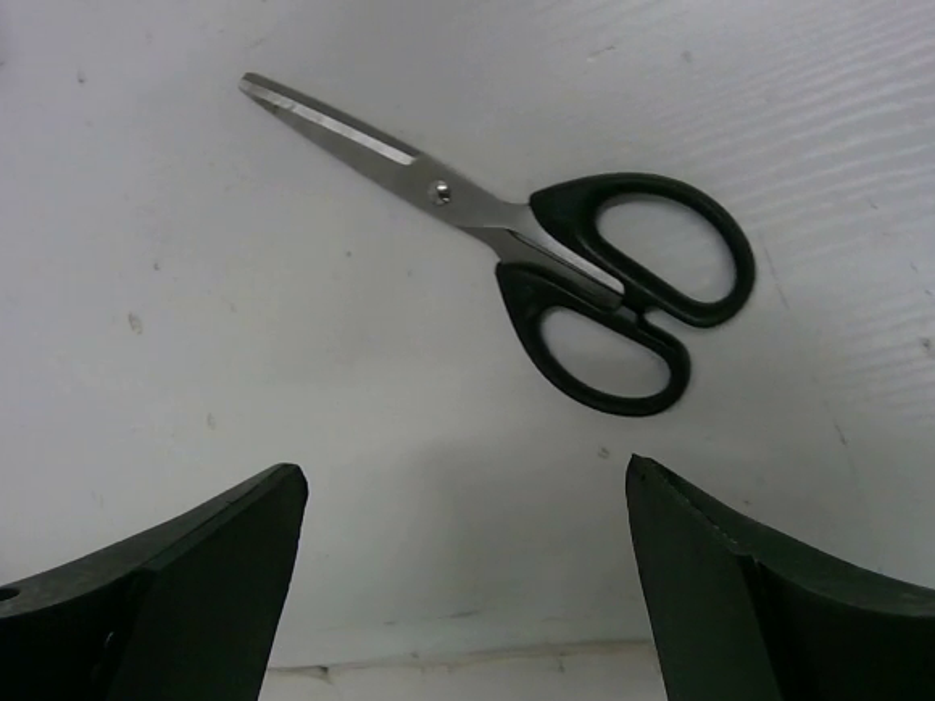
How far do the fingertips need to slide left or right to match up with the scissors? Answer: 1.0 in to the right.
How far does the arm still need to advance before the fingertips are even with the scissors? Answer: Around 2.2 in to go.
